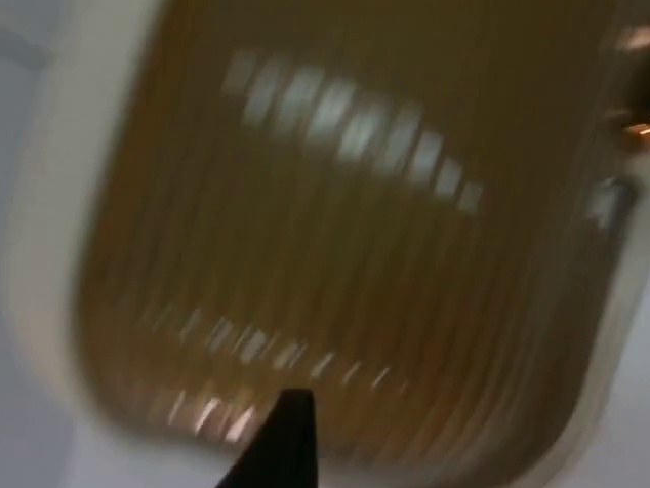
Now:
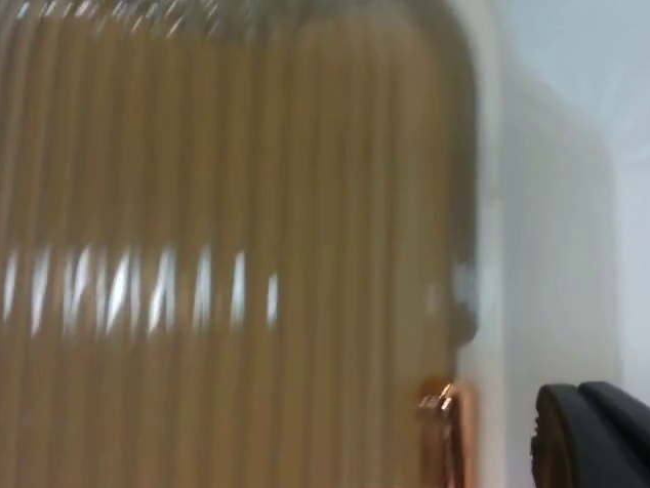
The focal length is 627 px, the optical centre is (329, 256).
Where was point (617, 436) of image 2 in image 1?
on the gripper
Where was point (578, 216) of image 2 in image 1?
out of view
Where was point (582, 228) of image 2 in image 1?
out of view
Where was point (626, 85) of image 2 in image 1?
out of view
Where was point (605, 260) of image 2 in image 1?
out of view
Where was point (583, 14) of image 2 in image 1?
out of view
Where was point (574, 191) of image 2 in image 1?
out of view
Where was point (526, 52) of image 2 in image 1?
out of view
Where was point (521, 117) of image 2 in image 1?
out of view
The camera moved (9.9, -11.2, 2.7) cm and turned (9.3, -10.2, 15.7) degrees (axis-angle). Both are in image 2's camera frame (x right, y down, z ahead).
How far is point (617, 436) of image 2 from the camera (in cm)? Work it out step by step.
Same point in image 1: it moves with the camera, so can't triangulate
Depth by eye ≈ 9.6 cm
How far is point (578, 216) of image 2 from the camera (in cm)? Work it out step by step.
Same point in image 1: out of view, so can't triangulate
Depth by eye ≈ 28.6 cm
